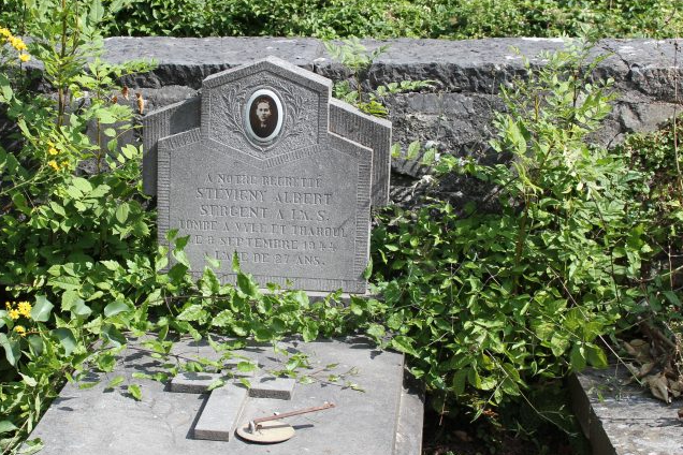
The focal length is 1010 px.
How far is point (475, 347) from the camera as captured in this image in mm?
3798

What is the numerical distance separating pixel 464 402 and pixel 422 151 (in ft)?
3.61

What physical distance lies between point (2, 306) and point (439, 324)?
74.1 inches

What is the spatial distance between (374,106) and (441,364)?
1.09 metres

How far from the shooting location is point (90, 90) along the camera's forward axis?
14.1 feet

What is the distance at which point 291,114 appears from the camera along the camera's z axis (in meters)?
3.90

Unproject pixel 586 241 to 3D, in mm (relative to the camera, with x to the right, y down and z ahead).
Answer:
(926, 53, 3885)

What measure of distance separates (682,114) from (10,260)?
2832mm

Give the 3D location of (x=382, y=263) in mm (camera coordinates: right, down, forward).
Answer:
(172, 150, 4267)

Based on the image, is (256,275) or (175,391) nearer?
(175,391)

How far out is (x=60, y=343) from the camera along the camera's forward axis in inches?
139

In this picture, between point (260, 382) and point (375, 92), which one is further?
point (375, 92)

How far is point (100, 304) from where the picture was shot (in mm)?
3905

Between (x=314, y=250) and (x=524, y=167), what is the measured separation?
34.4 inches

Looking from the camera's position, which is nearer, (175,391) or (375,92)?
(175,391)

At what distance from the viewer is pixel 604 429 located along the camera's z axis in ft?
11.4

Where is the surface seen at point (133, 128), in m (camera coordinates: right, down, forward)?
(-0.89, -0.42, 4.28)

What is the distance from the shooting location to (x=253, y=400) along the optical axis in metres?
3.38

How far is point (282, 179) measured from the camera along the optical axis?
13.0ft

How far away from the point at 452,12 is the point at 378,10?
47 cm

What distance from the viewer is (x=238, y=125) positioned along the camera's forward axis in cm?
392
